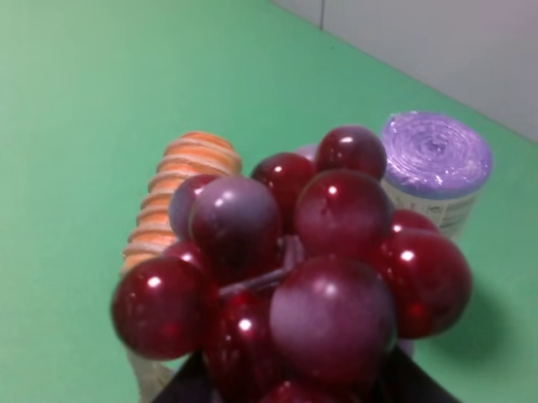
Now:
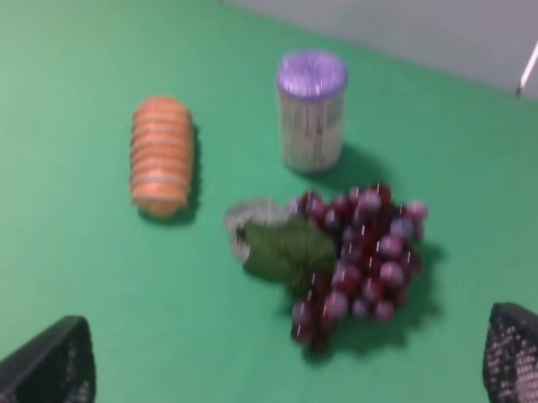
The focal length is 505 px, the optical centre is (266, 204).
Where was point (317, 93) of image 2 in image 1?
[437, 185]
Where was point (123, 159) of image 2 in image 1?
[132, 208]
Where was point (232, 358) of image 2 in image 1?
out of view
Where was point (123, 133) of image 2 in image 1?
[145, 171]
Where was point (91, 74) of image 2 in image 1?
[131, 89]
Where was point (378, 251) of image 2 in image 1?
out of view
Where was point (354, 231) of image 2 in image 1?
out of view
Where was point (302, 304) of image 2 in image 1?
out of view
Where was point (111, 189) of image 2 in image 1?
[101, 246]
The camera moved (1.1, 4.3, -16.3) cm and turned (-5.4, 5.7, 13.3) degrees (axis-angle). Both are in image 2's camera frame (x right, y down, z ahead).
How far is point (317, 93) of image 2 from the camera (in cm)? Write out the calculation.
Match in image 1: (437, 185)
Lens distortion: small
Without the rotation = (437, 185) rotated by (5.4, -5.7, -13.3) degrees = (370, 106)
Parallax in x = 370 - 317 = 53 px
Pixels from centre = 370 - 266 = 104 px
Depth = (focal length * move right - pixels from centre * move ahead) / parallax = (505 * 1.1 - 104 * (-16.3)) / 53 = (555.5 - (-1695.2)) / 53 = 2250.7 / 53 = 42.5 cm
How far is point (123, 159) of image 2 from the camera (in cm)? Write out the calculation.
Match in image 1: (132, 208)
Lens distortion: small
Without the rotation = (132, 208) rotated by (5.4, -5.7, -13.3) degrees = (76, 198)
Parallax in x = 76 - 123 = -47 px
Pixels from centre = 76 - 266 = -190 px
Depth = (focal length * move right - pixels from centre * move ahead) / parallax = (505 * 1.1 - (-190) * (-16.3)) / (-47) = (555.5 - 3097) / (-47) = -2541.5 / (-47) = 54.1 cm
